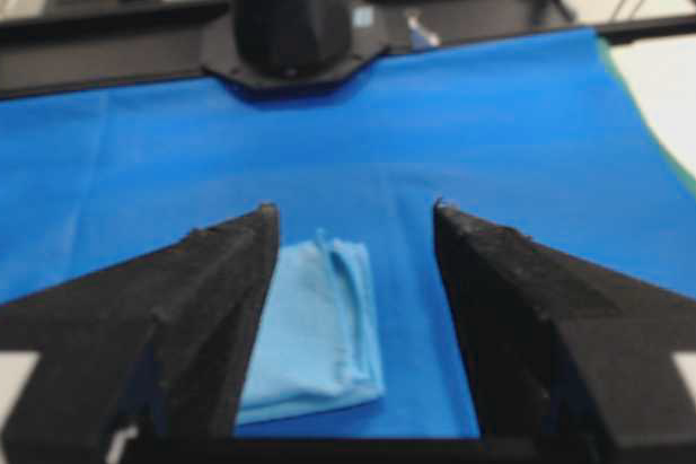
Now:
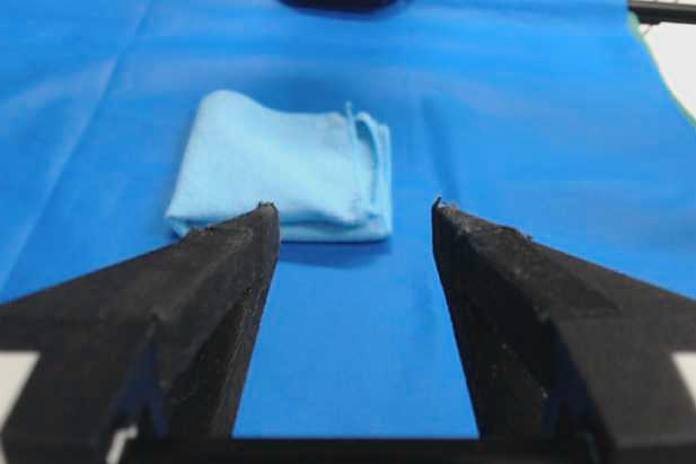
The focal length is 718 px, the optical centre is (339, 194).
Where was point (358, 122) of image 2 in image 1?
[333, 252]
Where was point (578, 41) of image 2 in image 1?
[550, 88]
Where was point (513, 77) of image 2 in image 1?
[489, 150]
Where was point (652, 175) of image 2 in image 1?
[649, 252]
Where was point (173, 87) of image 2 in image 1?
[138, 236]
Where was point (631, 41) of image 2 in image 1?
[606, 77]
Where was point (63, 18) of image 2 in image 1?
[17, 167]
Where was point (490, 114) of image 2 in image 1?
[470, 205]
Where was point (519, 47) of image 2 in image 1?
[490, 110]
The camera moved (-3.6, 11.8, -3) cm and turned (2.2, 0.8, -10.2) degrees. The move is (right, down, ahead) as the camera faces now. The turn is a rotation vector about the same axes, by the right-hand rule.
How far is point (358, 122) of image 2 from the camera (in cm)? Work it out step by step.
Same point in image 1: (333, 252)
Lens distortion: small
Corrected for the turn = (333, 252) rotated by (-2.2, -0.8, 10.2) degrees = (310, 277)
Disparity in y = 277 - 122 = 155 px
Pixels from centre = 277 - 194 = 83 px
Depth = (focal length * move down - pixels from centre * move ahead) / disparity = (718 * 11.8 - 83 * (-3)) / 155 = (8472.4 - (-249)) / 155 = 8721.4 / 155 = 56.3 cm
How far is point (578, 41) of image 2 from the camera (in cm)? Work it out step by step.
Same point in image 1: (550, 88)
Lens distortion: small
Corrected for the turn = (550, 88) rotated by (-2.2, -0.8, 10.2) degrees = (551, 154)
Disparity in y = 154 - 41 = 113 px
Pixels from centre = 154 - 194 = -40 px
Depth = (focal length * move down - pixels from centre * move ahead) / disparity = (718 * 11.8 - (-40) * (-3)) / 113 = (8472.4 - 120) / 113 = 8352.4 / 113 = 73.9 cm
